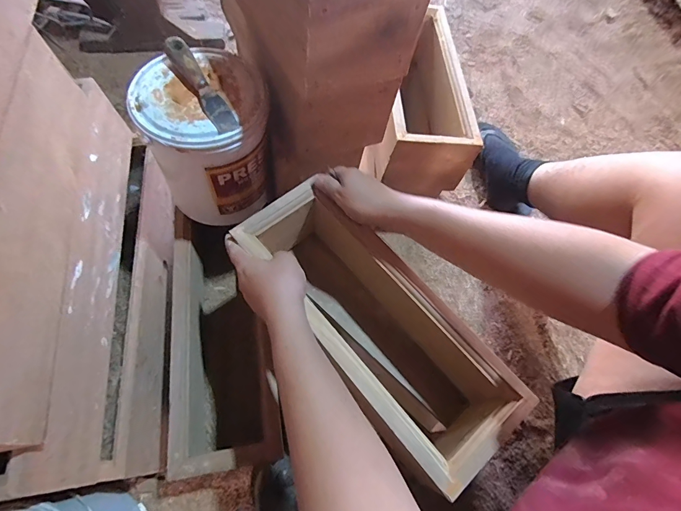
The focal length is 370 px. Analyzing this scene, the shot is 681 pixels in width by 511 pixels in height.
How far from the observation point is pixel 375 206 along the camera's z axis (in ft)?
1.44

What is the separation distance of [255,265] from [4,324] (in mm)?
238

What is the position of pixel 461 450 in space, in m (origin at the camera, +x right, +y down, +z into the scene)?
(0.130, 0.208, 0.392)

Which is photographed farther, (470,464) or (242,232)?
(242,232)

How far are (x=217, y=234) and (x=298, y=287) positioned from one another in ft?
1.23

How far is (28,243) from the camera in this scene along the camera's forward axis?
39.6cm

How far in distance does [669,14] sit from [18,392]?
1.76m

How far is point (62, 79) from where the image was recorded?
0.51 m

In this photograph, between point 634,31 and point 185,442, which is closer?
point 185,442

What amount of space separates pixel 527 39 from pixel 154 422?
135.4cm

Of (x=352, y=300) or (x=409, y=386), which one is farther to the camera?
(x=352, y=300)

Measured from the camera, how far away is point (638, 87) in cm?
101.2

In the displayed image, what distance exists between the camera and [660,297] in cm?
28.7

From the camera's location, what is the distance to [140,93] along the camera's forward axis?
469mm

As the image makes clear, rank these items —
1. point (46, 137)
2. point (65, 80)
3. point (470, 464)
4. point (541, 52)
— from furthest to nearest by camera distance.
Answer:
point (541, 52)
point (65, 80)
point (46, 137)
point (470, 464)

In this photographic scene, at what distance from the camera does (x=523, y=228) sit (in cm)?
36.4

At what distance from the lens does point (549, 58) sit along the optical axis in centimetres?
107.6

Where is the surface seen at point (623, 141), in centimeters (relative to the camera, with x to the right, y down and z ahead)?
(71.8, -29.1, 93.3)

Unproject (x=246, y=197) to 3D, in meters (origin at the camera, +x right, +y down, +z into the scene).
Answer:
(-0.152, -0.094, 0.596)

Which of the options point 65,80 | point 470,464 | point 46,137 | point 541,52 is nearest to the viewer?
point 470,464

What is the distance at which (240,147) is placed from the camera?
1.656 ft

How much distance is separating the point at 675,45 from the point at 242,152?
1.35m

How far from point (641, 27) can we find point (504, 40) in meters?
0.46
